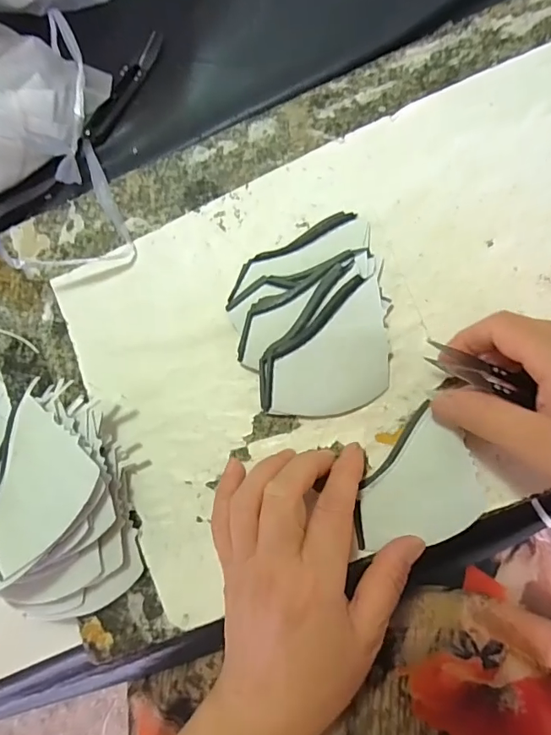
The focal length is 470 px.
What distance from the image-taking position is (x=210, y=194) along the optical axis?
0.322 m

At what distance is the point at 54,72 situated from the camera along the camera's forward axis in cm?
33.5

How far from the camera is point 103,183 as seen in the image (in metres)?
0.331

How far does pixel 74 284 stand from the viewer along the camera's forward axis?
1.072 ft

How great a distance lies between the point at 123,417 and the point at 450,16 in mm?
348

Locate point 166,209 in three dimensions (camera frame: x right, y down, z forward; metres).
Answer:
(-0.076, -0.109, 0.326)

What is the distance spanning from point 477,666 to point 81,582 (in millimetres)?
267

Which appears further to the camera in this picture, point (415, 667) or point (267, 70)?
point (267, 70)

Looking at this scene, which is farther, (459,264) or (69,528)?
(459,264)

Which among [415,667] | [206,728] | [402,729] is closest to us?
[206,728]

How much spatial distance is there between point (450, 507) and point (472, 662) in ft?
0.436

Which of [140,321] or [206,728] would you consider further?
[140,321]

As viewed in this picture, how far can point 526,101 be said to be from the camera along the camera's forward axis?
30.2cm

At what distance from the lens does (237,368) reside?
30.6 cm

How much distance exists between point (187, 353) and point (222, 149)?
0.143 metres

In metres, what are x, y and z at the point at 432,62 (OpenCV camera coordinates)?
(0.104, -0.202, 0.313)

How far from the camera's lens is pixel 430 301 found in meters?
0.296

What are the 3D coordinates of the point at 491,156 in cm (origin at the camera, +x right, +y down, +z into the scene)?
(13.8, -13.5, 30.3)

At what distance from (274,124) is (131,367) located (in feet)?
0.629

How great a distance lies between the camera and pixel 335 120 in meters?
0.317

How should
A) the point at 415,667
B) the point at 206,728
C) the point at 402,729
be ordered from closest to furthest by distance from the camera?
the point at 206,728, the point at 402,729, the point at 415,667

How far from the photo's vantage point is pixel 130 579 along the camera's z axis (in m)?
0.294

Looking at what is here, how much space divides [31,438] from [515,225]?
1.048 feet
